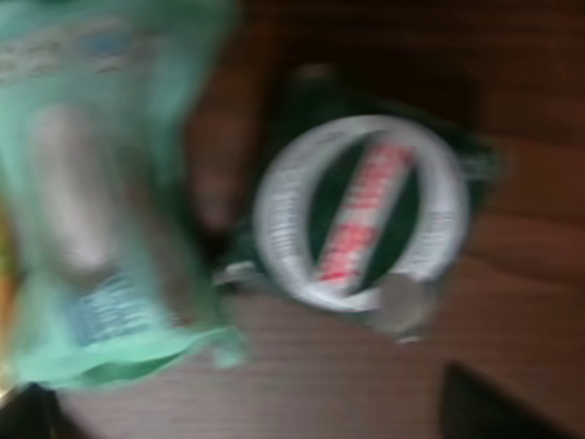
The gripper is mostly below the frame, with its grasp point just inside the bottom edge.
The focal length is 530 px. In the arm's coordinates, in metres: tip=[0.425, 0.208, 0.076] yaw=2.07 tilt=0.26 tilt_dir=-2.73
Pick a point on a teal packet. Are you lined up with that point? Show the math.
Teal packet: at (90, 36)
Where the gripper would land: (226, 313)
Gap right in the picture ≈ -0.034 m
Gap up in the picture ≈ 0.075 m
Picture right, in the arm's axes = (cos(yaw), sin(yaw)) = (cos(2.07), sin(2.07)) = (-0.479, 0.878)
Picture up, in the arm's axes = (-sin(yaw), cos(yaw)) = (-0.878, -0.479)
Move = gap right × picture right + gap up × picture up = -0.034 × (-0.479, 0.878) + 0.075 × (-0.878, -0.479) = (-0.050, -0.066) m
New position = tip + move = (0.425, 0.208) + (-0.050, -0.066) = (0.375, 0.142) m
Length of the move = √((-0.050)² + (-0.066)²) = 0.083 m
Lined up (within 0.02 m)? 0.083 ≥ 0.02, so no
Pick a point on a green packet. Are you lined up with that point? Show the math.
Green packet: at (377, 174)
Where the gripper would land: (226, 313)
Gap right in the picture ≈ 0.040 m
Gap up in the picture ≈ 0.041 m
Picture right, in the arm's axes = (cos(yaw), sin(yaw)) = (cos(2.07), sin(2.07)) = (-0.479, 0.878)
Picture up, in the arm's axes = (-sin(yaw), cos(yaw)) = (-0.878, -0.479)
Move = gap right × picture right + gap up × picture up = 0.040 × (-0.479, 0.878) + 0.041 × (-0.878, -0.479) = (-0.055, 0.015) m
New position = tip + move = (0.425, 0.208) + (-0.055, 0.015) = (0.370, 0.223) m
Length of the move = √((-0.055)² + 0.015²) = 0.057 m
Lined up (within 0.02 m)? 0.057 ≥ 0.02, so no
